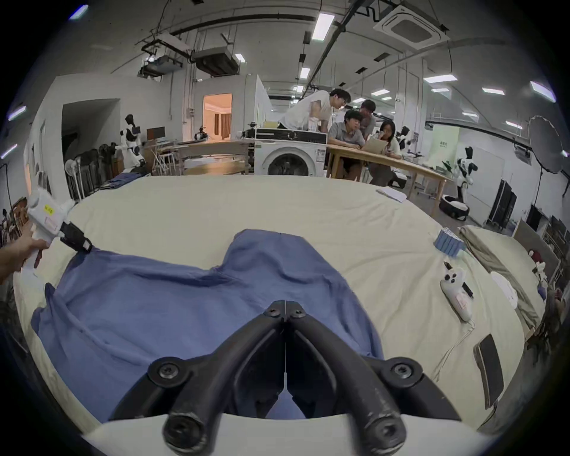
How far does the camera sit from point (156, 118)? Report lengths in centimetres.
roughly 358.8 cm

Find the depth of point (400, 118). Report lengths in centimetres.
roughly 427.3 cm

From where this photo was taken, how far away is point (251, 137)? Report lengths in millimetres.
roughly 2385 mm

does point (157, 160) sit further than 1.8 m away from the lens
yes

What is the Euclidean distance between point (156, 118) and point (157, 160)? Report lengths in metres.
roughly 1.971 m

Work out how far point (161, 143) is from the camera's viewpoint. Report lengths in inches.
roughly 143.1 in

